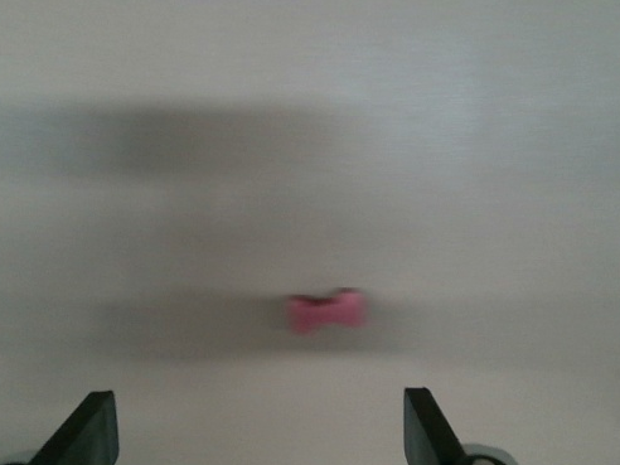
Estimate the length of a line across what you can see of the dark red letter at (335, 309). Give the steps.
Actual size ≈ 3.6 cm
Edges: (289, 315), (365, 306)
Size in the image = √((365 - 289)² + (315 - 306)²) = 77 px
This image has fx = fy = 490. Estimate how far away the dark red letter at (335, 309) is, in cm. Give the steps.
Depth = focal length × actual size / size in the image = 490 × 3.6 / 77 = 22.9 cm
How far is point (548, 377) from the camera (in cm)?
23.0
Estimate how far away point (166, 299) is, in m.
0.230
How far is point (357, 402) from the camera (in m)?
0.236
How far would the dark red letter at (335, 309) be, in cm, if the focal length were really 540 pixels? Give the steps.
Depth = focal length × actual size / size in the image = 540 × 3.6 / 77 = 25.2 cm
